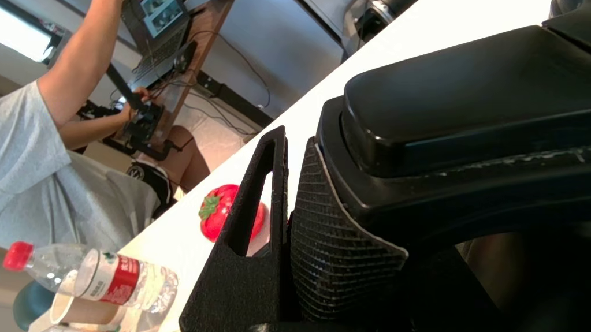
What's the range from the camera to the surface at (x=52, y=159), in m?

0.821

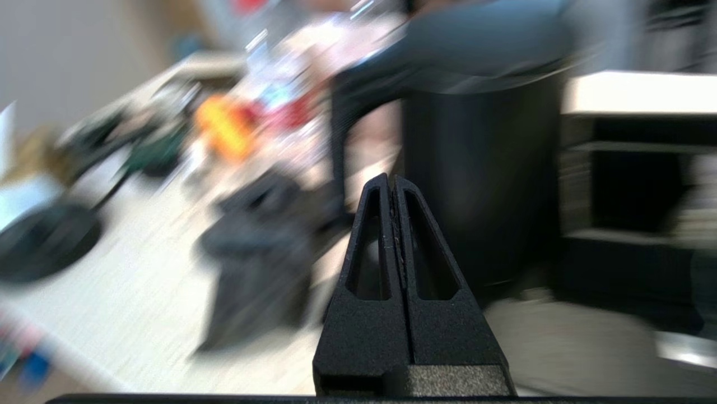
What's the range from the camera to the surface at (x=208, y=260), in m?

0.374

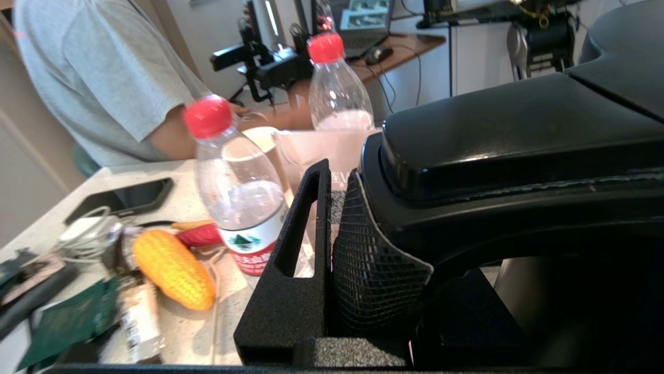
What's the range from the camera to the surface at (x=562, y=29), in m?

1.090

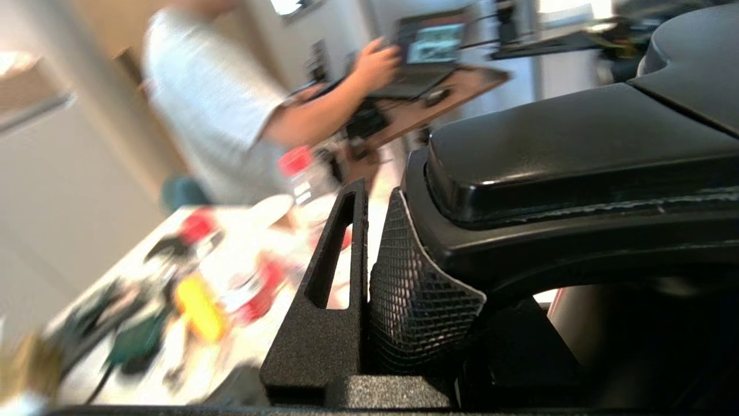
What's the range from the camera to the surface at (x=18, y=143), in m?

1.446

